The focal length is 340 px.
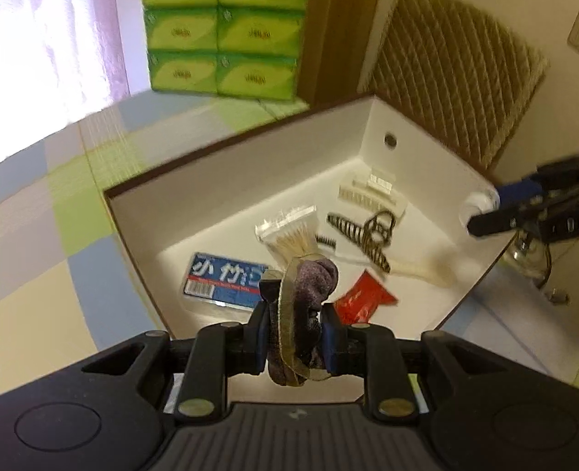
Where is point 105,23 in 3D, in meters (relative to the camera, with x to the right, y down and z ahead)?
(-0.726, -0.820, 1.001)

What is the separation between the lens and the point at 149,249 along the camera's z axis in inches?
13.48

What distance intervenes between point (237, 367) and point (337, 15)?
88.9 centimetres

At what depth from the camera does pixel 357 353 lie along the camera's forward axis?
9.6 centimetres

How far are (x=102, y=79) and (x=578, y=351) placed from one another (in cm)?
168.2

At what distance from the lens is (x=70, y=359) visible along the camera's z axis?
0.277 metres

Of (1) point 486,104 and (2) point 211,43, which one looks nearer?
(2) point 211,43

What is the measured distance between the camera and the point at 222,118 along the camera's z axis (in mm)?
518

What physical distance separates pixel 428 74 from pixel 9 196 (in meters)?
0.917

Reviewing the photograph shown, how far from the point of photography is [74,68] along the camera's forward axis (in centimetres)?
106.0

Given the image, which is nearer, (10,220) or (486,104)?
(10,220)

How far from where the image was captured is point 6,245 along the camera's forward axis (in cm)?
33.7

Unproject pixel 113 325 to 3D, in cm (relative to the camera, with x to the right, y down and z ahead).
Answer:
(-17.9, 9.2, 30.7)

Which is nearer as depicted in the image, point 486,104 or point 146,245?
point 146,245

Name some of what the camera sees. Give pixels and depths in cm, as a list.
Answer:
- blue packet [225,280]: 31.5 cm
- checked tablecloth [30,218]: 36.6 cm
- brown box [232,150]: 32.1 cm
- quilted chair [451,81]: 70.2 cm
- purple-and-gold hair scrunchie [305,296]: 14.2 cm
- red sachet [362,296]: 32.7 cm

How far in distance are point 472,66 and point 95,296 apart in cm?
84.5

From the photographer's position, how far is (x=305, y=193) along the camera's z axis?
1.418 ft

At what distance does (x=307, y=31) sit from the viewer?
0.714 meters
